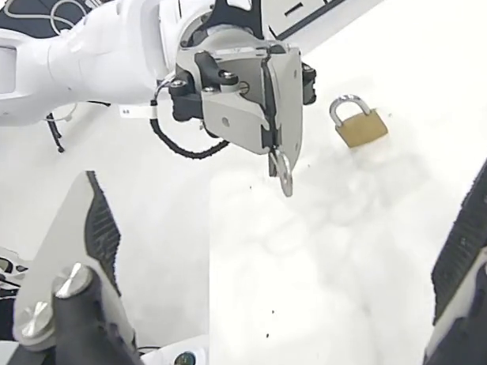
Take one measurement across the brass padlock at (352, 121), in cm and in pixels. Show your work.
Physical span ≈ 4.3 cm
Endpoints: (337, 131), (372, 109)
Span in pixels = √((372 − 337)² + (131 − 109)²) = 41 px
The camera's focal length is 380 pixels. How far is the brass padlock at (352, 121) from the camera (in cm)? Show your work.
Distance = focal length × physical span ÷ span in pixels = 380 × 4.3 ÷ 41 = 39.9 cm
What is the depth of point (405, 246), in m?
0.299
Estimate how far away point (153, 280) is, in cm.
185.9
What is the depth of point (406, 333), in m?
0.257
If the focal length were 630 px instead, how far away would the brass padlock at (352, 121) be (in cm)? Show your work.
Distance = focal length × physical span ÷ span in pixels = 630 × 4.3 ÷ 41 = 66.1 cm
